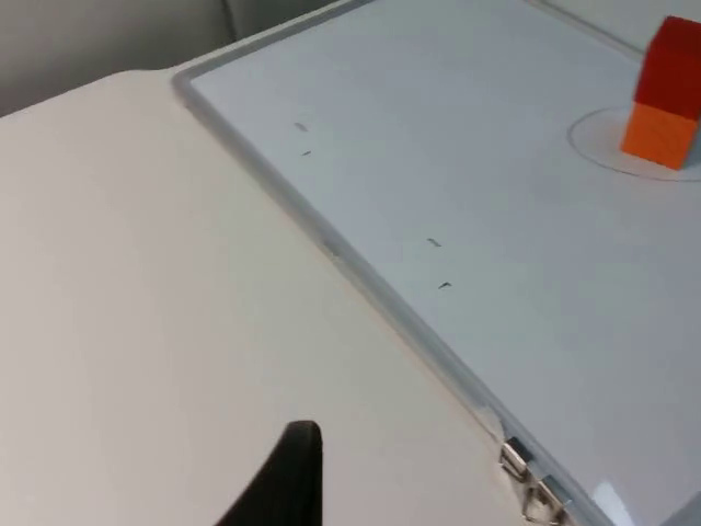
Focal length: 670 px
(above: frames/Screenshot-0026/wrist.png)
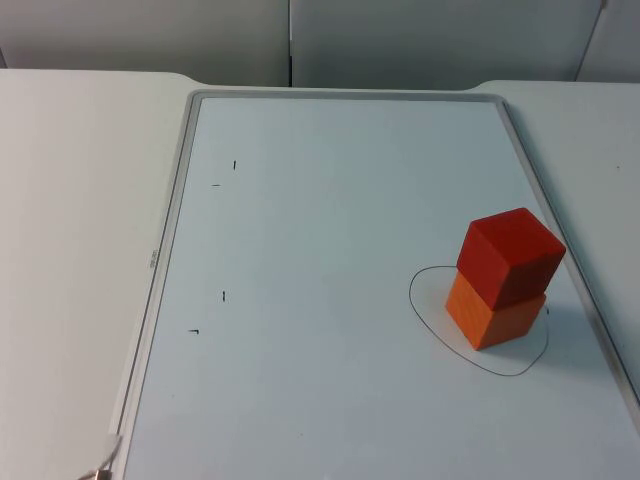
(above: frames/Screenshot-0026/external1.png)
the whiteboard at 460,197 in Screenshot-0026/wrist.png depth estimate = 0.547 m
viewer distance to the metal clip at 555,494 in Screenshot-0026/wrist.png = 0.390 m
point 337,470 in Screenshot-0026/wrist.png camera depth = 0.411 m
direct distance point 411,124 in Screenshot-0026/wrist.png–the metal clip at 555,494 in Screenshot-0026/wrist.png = 0.351 m
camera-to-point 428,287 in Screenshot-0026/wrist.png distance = 0.491 m
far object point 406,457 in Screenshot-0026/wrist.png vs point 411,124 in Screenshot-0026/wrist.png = point 411,124 in Screenshot-0026/wrist.png
